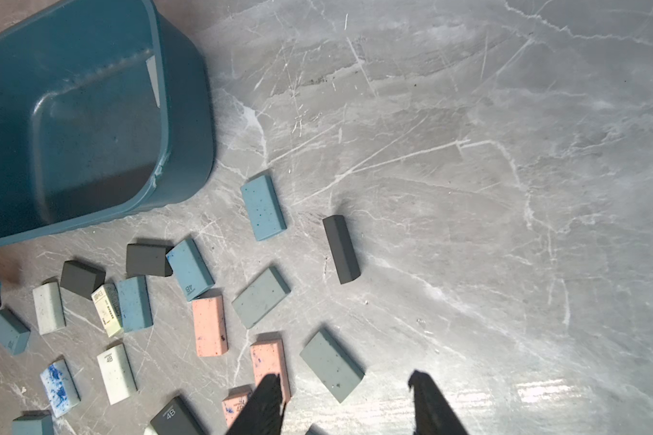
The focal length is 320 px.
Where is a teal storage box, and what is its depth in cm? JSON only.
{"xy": [79, 140], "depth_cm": 32.6}
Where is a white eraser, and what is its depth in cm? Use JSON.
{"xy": [111, 359], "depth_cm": 29.7}
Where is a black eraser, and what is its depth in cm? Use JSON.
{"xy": [147, 261], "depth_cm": 29.0}
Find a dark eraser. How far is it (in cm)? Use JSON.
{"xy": [336, 227], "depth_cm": 22.8}
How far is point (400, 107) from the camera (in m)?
0.240
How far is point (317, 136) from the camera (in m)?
0.258
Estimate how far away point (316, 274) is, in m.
0.255
